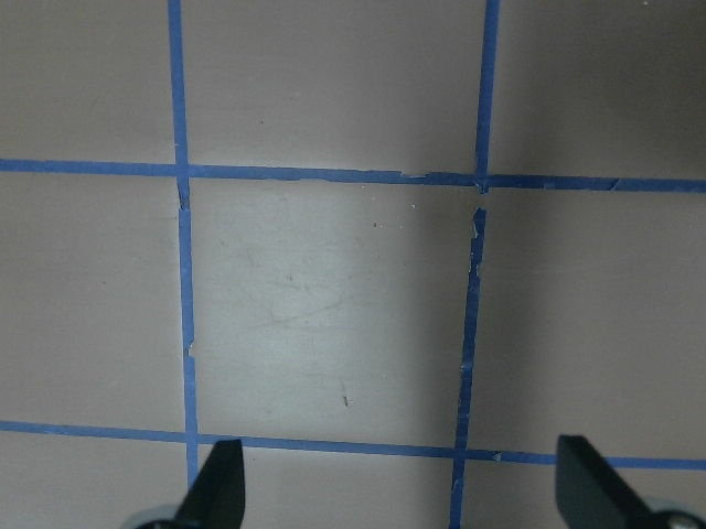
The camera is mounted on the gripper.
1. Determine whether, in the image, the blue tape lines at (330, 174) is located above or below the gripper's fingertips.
The blue tape lines at (330, 174) appears above the gripper's fingertips in the image.
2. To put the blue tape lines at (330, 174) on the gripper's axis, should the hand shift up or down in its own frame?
You'd move up.
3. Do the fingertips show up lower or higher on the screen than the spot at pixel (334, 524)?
The fingertips are higher in the picture.
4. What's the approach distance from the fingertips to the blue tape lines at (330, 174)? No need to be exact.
Something like 10 inches.
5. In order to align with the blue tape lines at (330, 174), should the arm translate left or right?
From what I can see, left.
